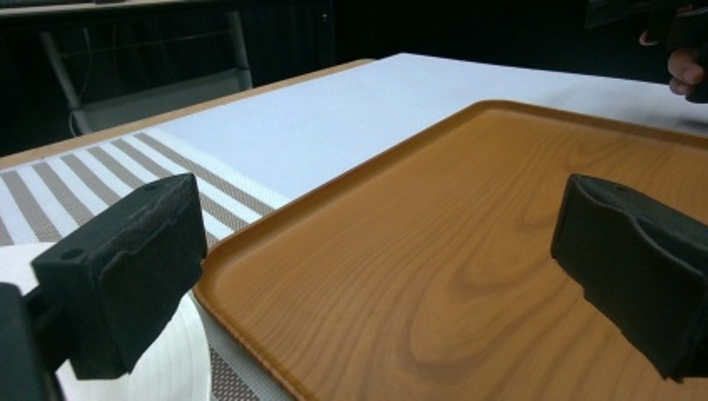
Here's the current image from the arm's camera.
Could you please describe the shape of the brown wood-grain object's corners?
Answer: Its visible corners are rounded.
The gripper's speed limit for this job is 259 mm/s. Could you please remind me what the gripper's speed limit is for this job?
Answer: 259 mm/s
I want to know how far the spot at (172, 368) is from the camera. Answer in millimeters. A rough figure will do. Spell it out.
Answer: One hundred twenty-two millimetres
Estimate the camera's range to the surface at (177, 87). Answer in millimeters. A rough figure will do. Spell it out.
Answer: One thousand seventy-six millimetres
How much is the distance from the spot at (172, 368) to the surface at (328, 122), in millimeters? A rough figure will do. Spell it out.
Answer: Three hundred twenty-one millimetres
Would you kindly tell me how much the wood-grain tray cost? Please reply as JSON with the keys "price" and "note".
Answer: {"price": null, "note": "The price can't be told from the photo."}
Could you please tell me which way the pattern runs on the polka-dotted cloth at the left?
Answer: It's striped, not polka-dotted.
What is the distance between the camera and the tray at (468, 276), in millimeters? A rough figure will do. Spell it out.
Answer: One hundred ninety-five millimetres
